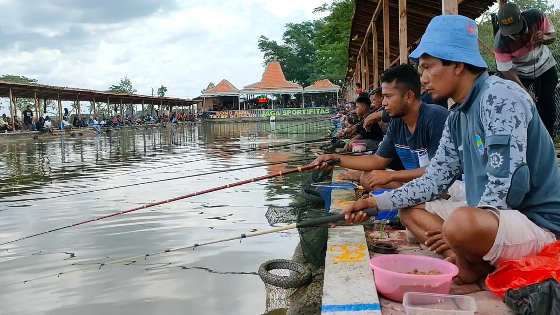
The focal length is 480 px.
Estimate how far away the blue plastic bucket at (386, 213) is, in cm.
403.1
